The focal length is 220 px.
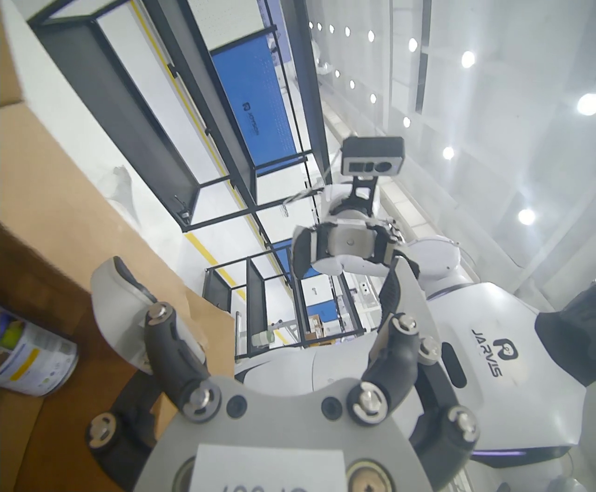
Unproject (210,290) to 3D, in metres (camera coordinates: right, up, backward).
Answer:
(-0.587, -0.317, -1.761)

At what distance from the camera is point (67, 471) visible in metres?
0.177

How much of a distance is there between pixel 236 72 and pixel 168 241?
248.9 cm

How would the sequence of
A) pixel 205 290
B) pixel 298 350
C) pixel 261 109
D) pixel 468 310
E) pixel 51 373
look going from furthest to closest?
pixel 261 109 > pixel 205 290 > pixel 298 350 > pixel 468 310 > pixel 51 373

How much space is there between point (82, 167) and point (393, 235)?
497 millimetres

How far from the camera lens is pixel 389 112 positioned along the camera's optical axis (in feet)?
17.884

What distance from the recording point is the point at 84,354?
24.1 centimetres

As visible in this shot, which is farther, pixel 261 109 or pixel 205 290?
pixel 261 109

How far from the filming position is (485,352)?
1.037 ft

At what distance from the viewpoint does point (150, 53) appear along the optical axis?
77.29 inches

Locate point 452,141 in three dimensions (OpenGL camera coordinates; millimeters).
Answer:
(3603, 2324, -4578)

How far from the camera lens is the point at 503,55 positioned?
3.159 m

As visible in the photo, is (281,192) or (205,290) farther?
(281,192)

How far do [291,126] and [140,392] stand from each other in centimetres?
310.2

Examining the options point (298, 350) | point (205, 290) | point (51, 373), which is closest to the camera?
point (51, 373)

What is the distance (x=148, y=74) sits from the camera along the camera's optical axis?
1.874 metres

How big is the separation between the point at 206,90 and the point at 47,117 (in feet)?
1.712

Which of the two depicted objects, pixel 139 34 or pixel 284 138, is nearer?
pixel 139 34

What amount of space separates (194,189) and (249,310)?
0.833m

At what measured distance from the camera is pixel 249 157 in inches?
45.14

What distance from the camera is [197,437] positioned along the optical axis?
51 millimetres

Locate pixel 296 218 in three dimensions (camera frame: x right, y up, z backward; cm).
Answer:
(18.0, 48.4, -348.3)

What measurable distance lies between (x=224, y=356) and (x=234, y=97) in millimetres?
2842
